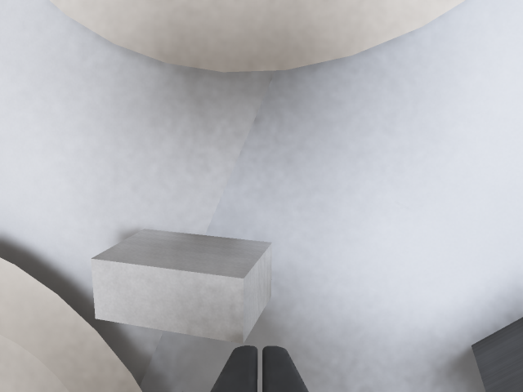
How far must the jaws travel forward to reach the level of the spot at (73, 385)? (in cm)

About 4.4 centimeters, forward only.

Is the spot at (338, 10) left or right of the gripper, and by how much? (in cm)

Looks like 1.9 centimeters right.

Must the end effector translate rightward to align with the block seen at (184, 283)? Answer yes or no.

No.

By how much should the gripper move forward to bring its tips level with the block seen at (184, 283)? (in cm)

Something like 1.4 centimeters.

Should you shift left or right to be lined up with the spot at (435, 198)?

For the spot at (435, 198), it's right.

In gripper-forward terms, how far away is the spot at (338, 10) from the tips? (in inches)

About 1.1 inches.

